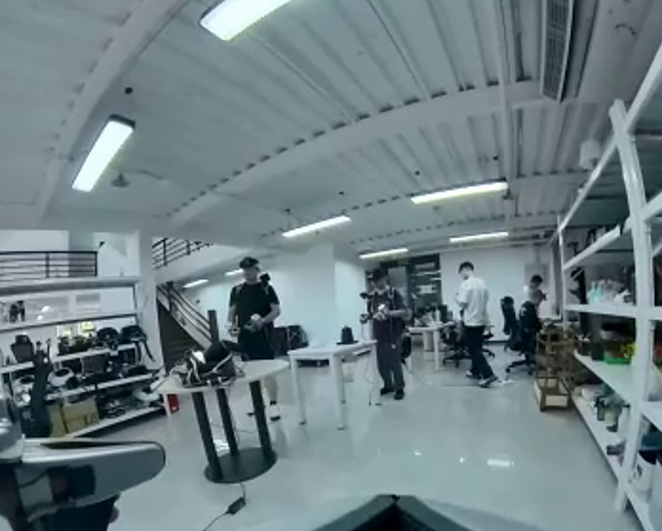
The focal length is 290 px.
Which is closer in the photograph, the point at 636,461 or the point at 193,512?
the point at 636,461

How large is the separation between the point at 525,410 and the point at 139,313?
16.050 feet

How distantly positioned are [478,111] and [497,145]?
1.066 meters

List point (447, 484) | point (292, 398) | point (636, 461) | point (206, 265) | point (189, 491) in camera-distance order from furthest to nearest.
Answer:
1. point (206, 265)
2. point (292, 398)
3. point (189, 491)
4. point (447, 484)
5. point (636, 461)

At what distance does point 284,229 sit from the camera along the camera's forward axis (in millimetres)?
5495

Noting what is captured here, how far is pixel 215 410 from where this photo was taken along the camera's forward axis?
336.3 cm

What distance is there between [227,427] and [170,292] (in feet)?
13.793

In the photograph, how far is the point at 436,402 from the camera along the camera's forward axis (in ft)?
8.887

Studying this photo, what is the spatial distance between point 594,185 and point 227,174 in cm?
359.2

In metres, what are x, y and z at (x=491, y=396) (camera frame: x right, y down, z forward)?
(1.780, 1.402, 2.625)

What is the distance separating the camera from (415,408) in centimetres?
265.3

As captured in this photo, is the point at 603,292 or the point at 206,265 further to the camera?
the point at 206,265

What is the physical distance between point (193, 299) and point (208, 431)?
438.8 centimetres

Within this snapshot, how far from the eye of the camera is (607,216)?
1.929 metres

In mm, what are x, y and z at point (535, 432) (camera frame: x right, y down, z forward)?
(1571, 1228, 1589)

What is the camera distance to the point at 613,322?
6.066 feet

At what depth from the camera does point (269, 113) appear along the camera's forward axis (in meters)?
2.622

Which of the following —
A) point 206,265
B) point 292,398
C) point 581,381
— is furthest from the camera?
point 206,265

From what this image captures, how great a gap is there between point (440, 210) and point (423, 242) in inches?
26.09

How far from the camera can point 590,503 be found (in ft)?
2.318

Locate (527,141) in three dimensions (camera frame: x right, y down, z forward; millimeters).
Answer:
(2125, -1569, 2880)

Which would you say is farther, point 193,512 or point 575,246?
point 575,246

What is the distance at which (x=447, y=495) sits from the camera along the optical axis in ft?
3.685
